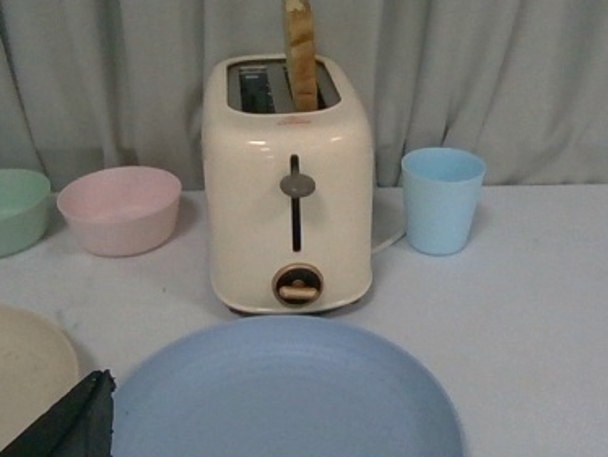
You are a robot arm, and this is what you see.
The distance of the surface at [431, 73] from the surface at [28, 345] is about 43 cm.
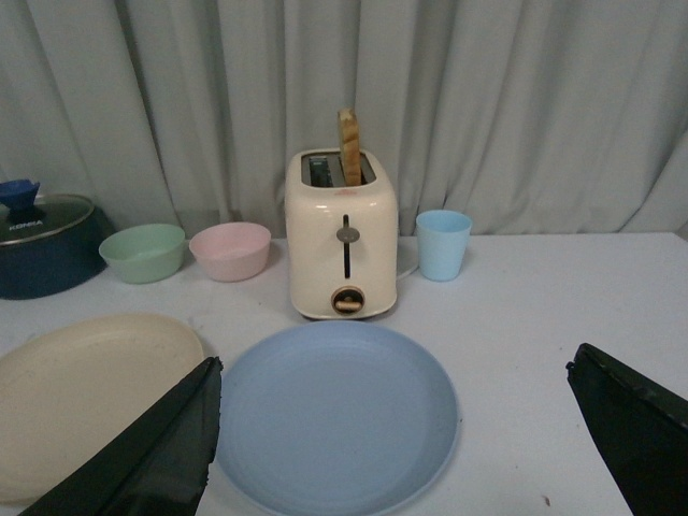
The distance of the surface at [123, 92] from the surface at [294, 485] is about 52 cm.
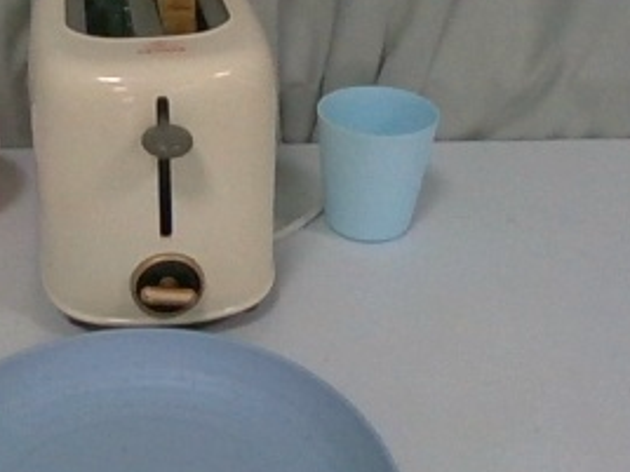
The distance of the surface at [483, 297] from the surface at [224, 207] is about 18 cm.
